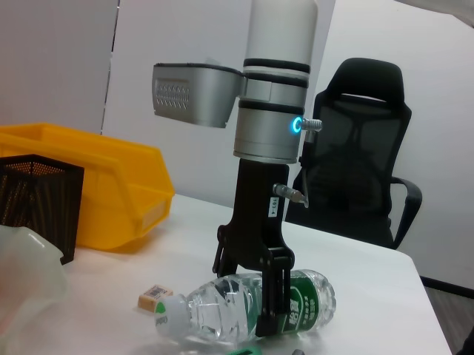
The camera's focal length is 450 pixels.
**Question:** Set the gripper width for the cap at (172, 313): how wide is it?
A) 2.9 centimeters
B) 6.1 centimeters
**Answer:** A

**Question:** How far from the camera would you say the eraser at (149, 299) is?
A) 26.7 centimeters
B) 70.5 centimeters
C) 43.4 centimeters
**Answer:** C

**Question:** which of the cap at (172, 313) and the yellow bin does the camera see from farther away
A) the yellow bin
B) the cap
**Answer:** A

